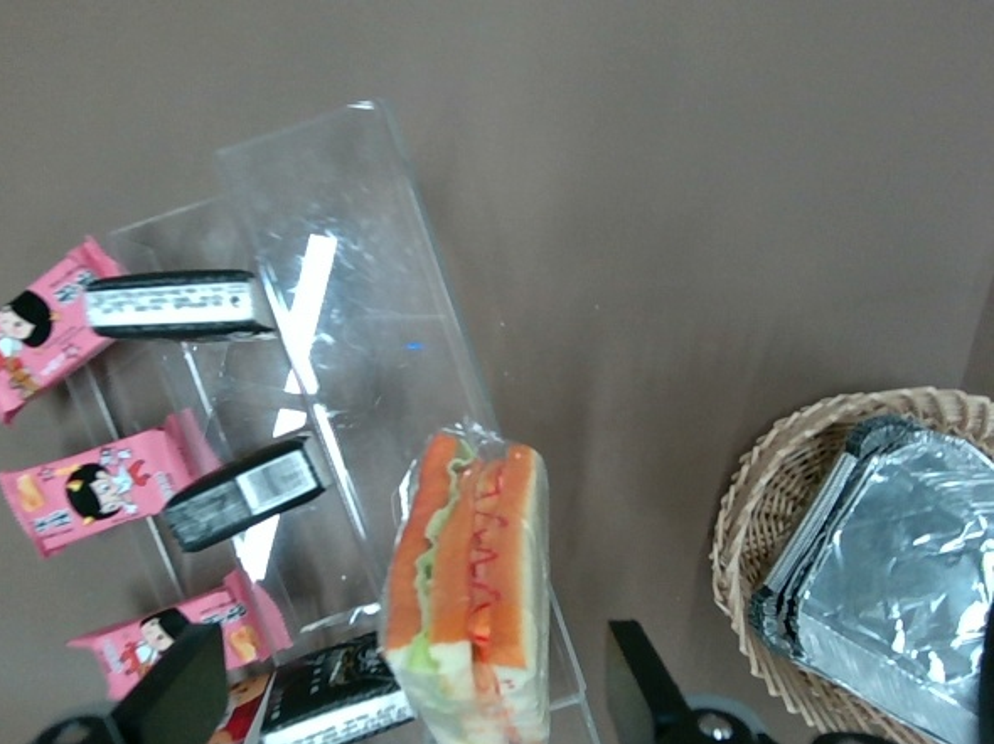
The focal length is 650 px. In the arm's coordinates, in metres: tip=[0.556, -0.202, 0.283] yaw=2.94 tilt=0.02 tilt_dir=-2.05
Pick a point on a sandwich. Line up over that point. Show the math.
Sandwich: at (467, 581)
Spot straight below the gripper: (435, 528)
Error right in the picture ~ 0.011 m
Error up in the picture ~ -0.010 m
Picture right, in the arm's axes = (cos(yaw), sin(yaw)) = (cos(2.94), sin(2.94)) = (-0.980, 0.200)
Picture up, in the arm's axes = (-sin(yaw), cos(yaw)) = (-0.200, -0.980)
Move = error right * picture right + error up * picture up = 0.011 * (-0.980, 0.200) + (-0.010) * (-0.200, -0.980) = (-0.009, 0.012) m
Goal = tip + move = (0.556, -0.202) + (-0.009, 0.012) = (0.547, -0.190) m
Distance to move = sqrt((-0.009)**2 + 0.012**2) = 0.015 m
Already lined up (within 0.02 m)? 0.015 < 0.02, so yes
